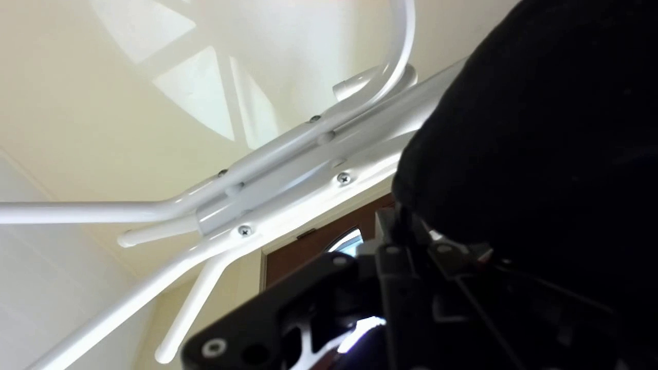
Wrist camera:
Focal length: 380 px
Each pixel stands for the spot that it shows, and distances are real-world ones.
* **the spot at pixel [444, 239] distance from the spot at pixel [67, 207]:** 283 millimeters
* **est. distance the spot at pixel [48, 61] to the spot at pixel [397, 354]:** 1698 millimeters
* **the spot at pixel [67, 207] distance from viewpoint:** 285 millimeters
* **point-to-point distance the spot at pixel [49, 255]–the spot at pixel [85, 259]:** 155 millimeters
